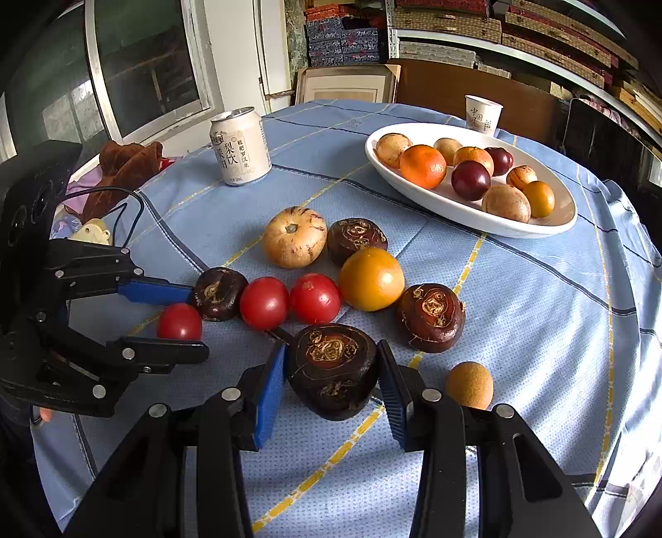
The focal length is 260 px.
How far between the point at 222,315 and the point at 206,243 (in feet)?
0.339

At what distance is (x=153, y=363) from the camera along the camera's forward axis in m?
0.104

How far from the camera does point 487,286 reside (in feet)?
0.528

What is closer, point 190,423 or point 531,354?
point 190,423

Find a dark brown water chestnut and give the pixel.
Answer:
(333, 370)

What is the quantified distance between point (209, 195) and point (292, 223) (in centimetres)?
17.8

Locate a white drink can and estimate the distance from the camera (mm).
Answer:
(240, 145), 241 mm

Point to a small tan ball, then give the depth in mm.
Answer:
(469, 385), 100 mm

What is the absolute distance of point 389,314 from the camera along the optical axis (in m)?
0.154

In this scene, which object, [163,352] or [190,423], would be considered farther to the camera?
[163,352]

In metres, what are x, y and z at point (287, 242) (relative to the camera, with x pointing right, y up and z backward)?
(-0.030, 0.026, -0.164)

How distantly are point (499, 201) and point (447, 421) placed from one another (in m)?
0.179

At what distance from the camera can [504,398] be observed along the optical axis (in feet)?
0.358

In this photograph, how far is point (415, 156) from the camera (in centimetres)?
20.6

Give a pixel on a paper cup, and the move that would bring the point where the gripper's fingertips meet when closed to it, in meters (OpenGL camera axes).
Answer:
(483, 114), offset (0.261, 0.329, -0.185)

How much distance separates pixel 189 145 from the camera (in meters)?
1.033

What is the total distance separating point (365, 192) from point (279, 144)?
221mm

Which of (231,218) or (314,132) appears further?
(314,132)

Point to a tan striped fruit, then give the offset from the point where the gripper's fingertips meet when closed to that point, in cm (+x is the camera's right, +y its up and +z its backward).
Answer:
(295, 237), offset (-2.6, 6.6, -3.7)

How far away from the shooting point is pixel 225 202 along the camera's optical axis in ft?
0.862

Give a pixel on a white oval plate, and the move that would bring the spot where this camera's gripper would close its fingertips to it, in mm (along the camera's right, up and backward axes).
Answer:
(454,206), offset (88, 92, -37)

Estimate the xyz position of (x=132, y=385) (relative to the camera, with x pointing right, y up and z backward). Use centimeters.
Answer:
(-13.6, -7.0, -12.2)

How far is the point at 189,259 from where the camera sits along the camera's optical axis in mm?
204
